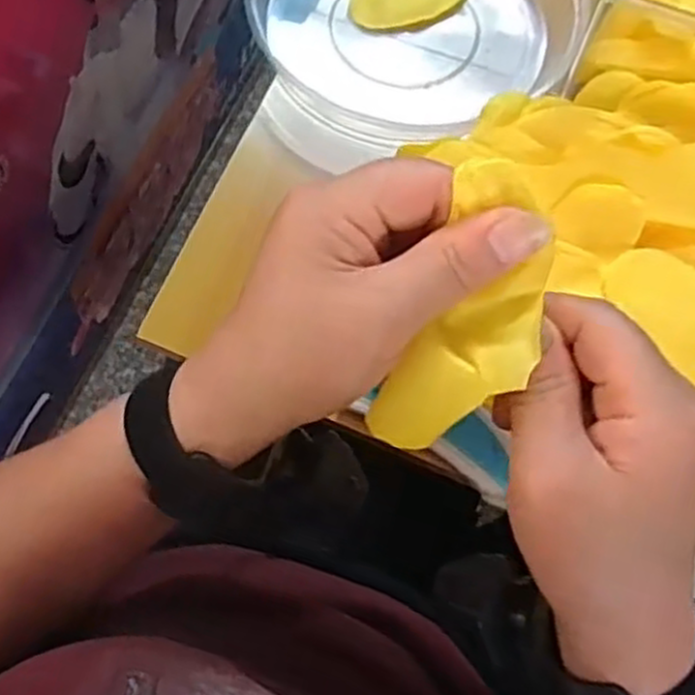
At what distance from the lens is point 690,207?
18.70 inches

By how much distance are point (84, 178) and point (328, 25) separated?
0.268 meters

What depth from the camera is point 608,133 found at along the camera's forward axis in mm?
476

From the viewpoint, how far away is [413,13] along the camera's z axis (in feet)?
1.955

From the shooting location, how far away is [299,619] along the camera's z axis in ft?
1.226

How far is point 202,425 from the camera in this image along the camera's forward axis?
27.9 centimetres

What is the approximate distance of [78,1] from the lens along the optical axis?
1.832 feet

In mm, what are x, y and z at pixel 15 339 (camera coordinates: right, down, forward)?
(-318, -8, 682)

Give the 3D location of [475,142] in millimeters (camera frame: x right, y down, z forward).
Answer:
(68, -120, 472)

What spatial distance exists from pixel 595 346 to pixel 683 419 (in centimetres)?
3.5

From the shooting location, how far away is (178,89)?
83.7 cm

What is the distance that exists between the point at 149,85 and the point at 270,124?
280 mm

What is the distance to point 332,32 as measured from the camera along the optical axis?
0.582 meters

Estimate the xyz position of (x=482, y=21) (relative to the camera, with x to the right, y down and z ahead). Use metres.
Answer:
(0.091, -0.242, 0.602)

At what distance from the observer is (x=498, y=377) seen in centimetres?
26.8
